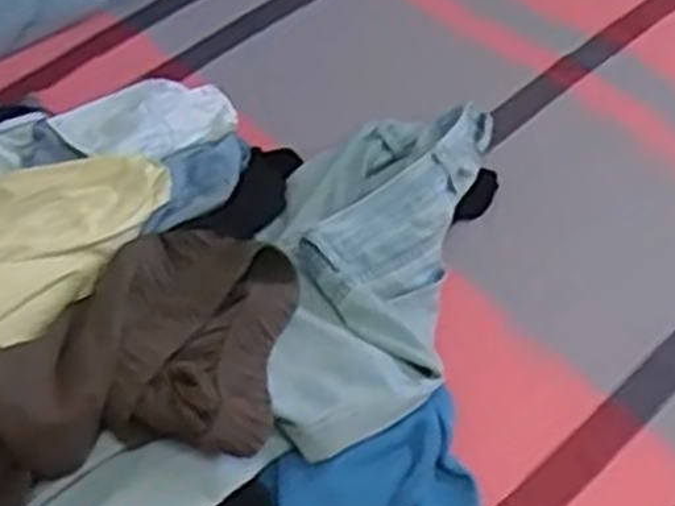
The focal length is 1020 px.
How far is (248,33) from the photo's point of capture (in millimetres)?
1333

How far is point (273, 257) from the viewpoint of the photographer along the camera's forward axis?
1.01 m

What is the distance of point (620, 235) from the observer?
114.5cm

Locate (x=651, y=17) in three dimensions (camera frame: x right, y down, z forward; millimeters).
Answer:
(402, -304, 1333)

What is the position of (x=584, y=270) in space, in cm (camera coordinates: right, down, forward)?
(26.7, 1.8, 114.1)

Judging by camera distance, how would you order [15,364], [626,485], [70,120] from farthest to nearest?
1. [70,120]
2. [626,485]
3. [15,364]

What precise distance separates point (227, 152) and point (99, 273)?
0.716 ft

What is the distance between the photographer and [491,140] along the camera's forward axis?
1.18 m

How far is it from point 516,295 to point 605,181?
16.6 cm

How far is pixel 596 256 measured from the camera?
45.03 inches

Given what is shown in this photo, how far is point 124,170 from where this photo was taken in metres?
1.00

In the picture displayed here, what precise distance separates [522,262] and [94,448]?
0.51m

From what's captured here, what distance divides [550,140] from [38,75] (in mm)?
632

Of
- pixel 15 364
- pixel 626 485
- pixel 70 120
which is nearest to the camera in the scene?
pixel 15 364

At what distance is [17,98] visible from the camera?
1247mm

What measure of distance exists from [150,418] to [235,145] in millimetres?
352

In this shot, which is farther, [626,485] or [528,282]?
[528,282]

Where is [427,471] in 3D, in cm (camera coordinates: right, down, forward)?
(8.0, 19.6, 94.6)

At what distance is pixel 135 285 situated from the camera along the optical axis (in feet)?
3.01

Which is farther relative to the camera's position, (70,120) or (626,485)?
(70,120)

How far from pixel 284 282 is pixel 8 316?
266 mm

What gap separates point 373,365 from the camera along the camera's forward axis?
0.94 meters
